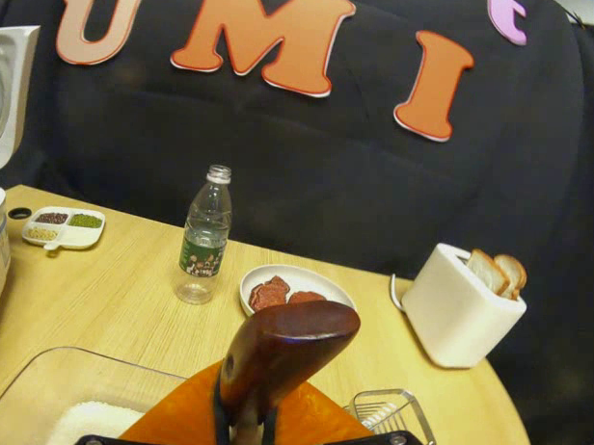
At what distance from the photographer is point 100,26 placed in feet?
1.670

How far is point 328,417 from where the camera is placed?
86 mm

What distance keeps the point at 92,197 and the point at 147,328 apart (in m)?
0.556

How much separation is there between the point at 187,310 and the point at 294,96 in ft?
1.707

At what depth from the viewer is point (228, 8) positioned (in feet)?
1.692

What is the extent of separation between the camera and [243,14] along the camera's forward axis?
0.526 meters

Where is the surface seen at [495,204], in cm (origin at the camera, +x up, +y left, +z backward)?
(6.0, -56.7, -74.7)

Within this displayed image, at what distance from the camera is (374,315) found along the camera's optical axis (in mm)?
533

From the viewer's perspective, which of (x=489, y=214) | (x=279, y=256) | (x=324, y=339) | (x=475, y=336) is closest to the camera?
(x=324, y=339)

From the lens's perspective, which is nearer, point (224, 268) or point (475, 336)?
point (475, 336)

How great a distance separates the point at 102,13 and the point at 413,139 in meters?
0.855

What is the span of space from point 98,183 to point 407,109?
79.2 centimetres

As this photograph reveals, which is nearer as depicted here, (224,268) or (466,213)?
(224,268)

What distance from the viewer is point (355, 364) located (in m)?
0.391

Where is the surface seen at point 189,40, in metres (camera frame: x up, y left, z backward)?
(0.461, 0.214, -0.546)

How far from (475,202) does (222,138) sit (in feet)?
2.220

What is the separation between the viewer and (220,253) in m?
0.405

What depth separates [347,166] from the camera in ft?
2.270

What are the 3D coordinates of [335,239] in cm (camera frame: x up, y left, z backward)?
(-4.7, -9.6, -76.4)

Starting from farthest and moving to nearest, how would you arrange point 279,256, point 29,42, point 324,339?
point 279,256, point 29,42, point 324,339

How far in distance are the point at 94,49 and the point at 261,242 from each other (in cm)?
71.4

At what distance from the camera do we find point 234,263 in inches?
22.63

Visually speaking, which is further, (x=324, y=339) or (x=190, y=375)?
(x=190, y=375)
